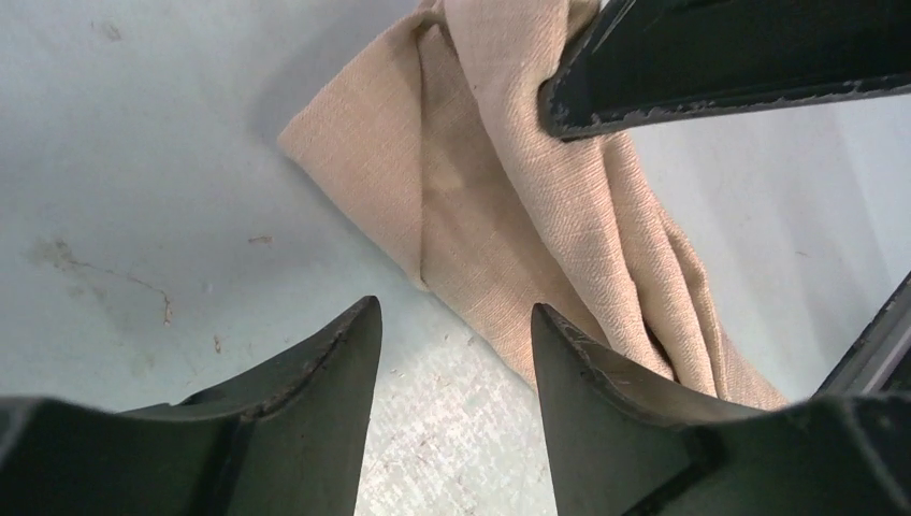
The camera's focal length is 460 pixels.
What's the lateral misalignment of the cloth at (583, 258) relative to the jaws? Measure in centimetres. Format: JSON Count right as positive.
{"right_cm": 3.7}
